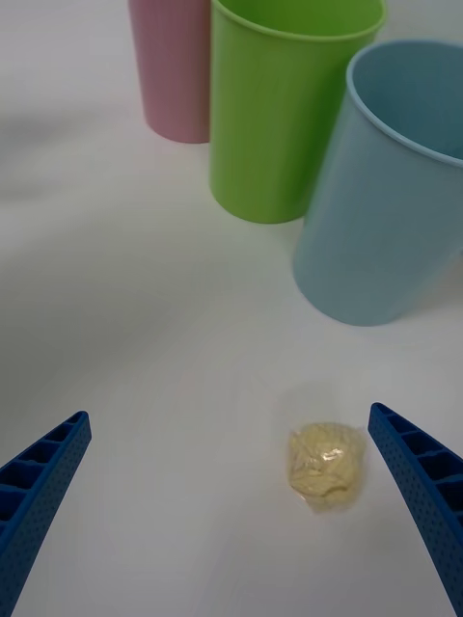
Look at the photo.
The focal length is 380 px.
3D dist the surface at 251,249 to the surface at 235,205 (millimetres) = 61
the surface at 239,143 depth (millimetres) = 404
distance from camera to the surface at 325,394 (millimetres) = 377
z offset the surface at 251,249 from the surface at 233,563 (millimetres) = 163
